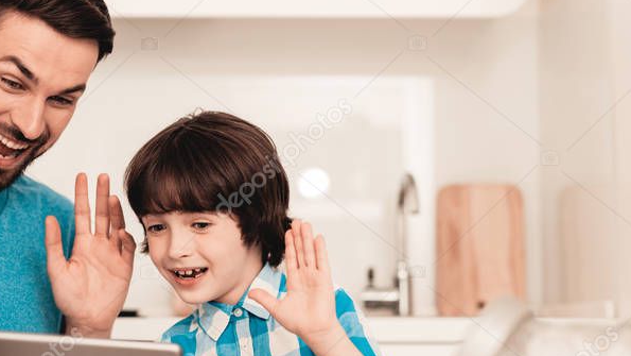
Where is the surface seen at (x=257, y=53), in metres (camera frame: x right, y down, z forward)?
(-0.17, -0.35, 2.93)

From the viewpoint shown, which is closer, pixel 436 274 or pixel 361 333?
pixel 361 333

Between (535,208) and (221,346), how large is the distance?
160 cm

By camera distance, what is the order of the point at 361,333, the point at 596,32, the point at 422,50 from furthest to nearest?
the point at 422,50, the point at 596,32, the point at 361,333

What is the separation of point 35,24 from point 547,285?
5.85 ft

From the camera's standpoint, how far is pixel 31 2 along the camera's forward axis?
5.15 feet

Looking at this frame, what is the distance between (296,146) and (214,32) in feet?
1.31

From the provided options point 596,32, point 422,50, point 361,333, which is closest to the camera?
point 361,333

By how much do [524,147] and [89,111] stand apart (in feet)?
4.05

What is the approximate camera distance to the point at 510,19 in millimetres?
3016

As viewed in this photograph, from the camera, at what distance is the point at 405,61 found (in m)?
2.96

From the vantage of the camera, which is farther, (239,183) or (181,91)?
(181,91)

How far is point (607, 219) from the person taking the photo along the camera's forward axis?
2.43 meters

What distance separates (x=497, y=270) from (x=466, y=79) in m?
0.57

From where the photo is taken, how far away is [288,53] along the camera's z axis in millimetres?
2937

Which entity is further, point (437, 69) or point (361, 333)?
point (437, 69)

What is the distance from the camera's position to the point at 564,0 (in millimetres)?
2756

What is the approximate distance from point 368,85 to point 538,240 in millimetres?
646

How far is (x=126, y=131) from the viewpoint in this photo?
113 inches

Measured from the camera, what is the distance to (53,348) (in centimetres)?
91

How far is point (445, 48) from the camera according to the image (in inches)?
117

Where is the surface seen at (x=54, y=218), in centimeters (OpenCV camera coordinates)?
(-40, 6, 155)

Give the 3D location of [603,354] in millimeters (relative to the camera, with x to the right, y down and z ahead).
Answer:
(179, 110, 652)
